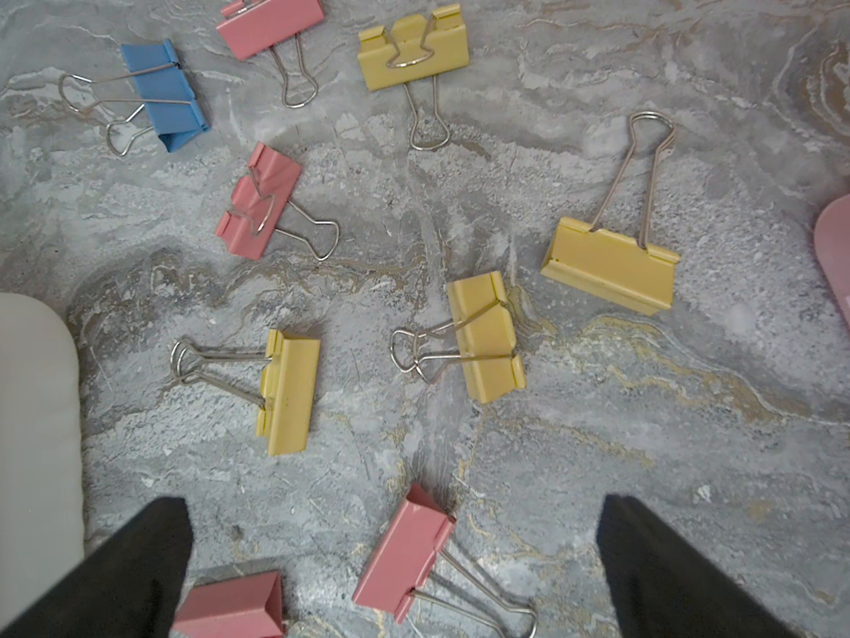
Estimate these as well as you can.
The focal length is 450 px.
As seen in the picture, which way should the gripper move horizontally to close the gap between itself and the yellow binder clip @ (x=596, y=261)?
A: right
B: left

A

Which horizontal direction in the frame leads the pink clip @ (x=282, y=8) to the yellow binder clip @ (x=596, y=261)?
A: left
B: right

B

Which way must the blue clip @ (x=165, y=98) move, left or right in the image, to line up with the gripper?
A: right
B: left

A

